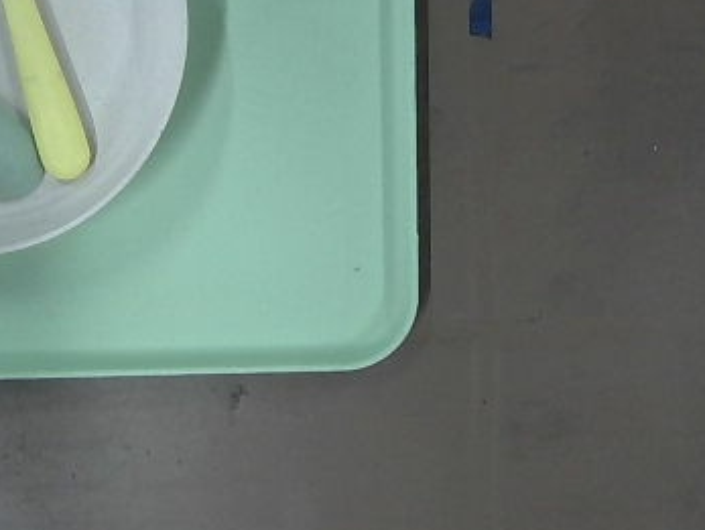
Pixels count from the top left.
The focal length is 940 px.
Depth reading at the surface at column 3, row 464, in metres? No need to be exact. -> About 0.45 metres
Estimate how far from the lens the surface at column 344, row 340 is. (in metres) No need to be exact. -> About 0.44 metres
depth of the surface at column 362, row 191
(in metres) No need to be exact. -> About 0.43 metres
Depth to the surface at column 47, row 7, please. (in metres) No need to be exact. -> About 0.41 metres
